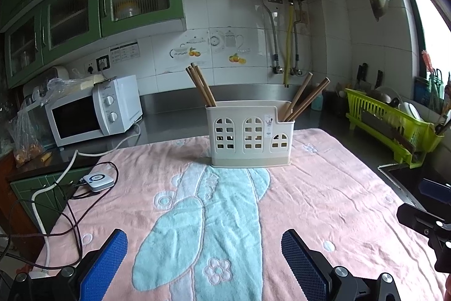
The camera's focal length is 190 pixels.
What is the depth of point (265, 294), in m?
0.195
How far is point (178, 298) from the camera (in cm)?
20.3
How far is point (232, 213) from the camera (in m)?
0.321
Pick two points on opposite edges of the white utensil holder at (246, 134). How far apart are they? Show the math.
Real span ≈ 15.8 cm
Opposite edges: (249, 100), (251, 167)
Apparent span = √((251 - 249)² + (167 - 100)²) = 67 px
